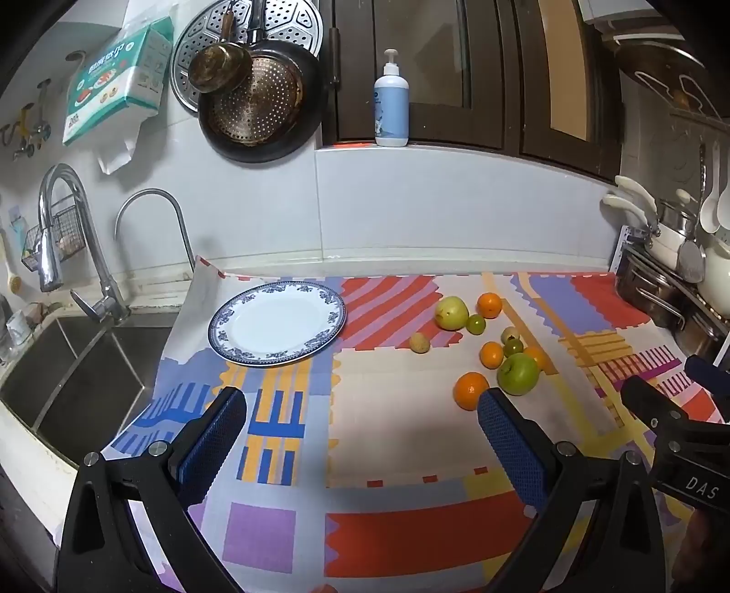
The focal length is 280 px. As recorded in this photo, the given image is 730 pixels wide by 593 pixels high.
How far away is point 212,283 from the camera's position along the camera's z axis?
462 millimetres

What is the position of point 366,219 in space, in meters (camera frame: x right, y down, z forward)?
(0.008, -0.162, 0.483)

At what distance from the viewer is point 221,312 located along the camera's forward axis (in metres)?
0.432

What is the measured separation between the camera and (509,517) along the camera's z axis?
0.170 m

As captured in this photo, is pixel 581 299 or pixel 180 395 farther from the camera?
pixel 581 299

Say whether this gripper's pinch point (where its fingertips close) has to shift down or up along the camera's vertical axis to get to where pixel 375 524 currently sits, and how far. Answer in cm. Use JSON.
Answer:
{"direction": "down", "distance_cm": 14.3}

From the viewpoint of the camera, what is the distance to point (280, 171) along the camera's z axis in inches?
16.81

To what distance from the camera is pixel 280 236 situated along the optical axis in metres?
0.497

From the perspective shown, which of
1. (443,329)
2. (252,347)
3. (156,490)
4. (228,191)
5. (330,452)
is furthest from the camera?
(228,191)

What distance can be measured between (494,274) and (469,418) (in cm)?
34.9

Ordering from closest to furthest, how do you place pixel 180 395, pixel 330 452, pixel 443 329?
pixel 330 452 < pixel 180 395 < pixel 443 329

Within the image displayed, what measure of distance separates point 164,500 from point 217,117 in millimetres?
489

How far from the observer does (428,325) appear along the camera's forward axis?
1.354 feet

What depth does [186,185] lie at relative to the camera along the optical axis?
42.3 centimetres

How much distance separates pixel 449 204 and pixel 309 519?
1.657 feet

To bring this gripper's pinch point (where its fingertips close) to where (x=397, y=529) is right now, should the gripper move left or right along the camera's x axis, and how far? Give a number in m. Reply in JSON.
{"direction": "right", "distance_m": 0.029}

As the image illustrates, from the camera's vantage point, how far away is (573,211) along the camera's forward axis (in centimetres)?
45.5

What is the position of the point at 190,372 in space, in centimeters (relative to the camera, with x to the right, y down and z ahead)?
(-23.6, 8.6, 32.6)

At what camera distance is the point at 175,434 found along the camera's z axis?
0.790 feet

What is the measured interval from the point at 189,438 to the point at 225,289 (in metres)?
0.467

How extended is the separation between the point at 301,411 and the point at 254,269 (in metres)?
0.329

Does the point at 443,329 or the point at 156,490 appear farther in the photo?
the point at 443,329

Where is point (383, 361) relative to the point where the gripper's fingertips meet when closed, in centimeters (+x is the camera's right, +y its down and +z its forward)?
(2.8, 3.1, 22.2)

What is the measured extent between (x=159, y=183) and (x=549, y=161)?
2.721 feet

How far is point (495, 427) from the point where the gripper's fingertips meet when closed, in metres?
0.065

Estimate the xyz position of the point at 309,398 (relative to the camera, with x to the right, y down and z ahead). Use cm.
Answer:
(-6.0, 10.1, 30.3)

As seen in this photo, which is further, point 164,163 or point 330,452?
point 164,163
